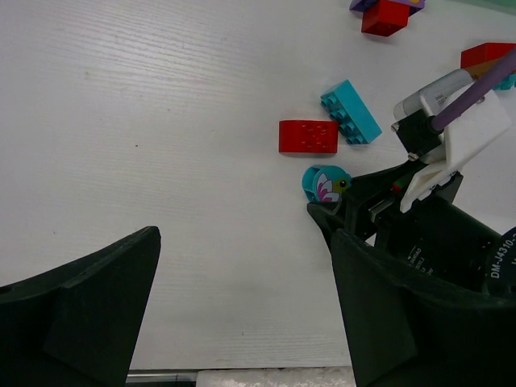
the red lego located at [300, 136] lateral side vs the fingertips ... Right.
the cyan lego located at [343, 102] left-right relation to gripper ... Right.
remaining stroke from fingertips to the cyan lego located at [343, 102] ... 177 mm.
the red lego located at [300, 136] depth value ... 307 mm.
